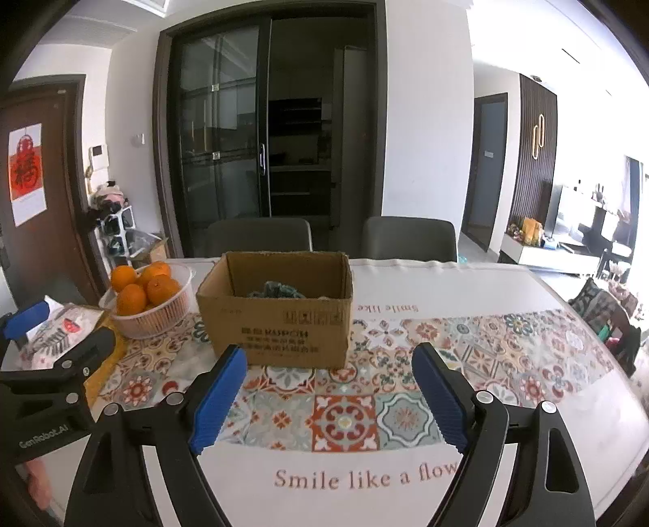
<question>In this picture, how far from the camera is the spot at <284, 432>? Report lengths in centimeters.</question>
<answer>30.3 cm</answer>
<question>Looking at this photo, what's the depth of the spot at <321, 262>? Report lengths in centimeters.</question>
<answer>46.2 cm</answer>
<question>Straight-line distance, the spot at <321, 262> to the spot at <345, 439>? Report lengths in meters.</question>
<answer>0.306 m</answer>
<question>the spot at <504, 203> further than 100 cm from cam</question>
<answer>Yes</answer>
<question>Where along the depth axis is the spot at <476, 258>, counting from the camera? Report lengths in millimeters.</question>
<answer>2589 mm</answer>
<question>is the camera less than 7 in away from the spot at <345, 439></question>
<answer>No</answer>
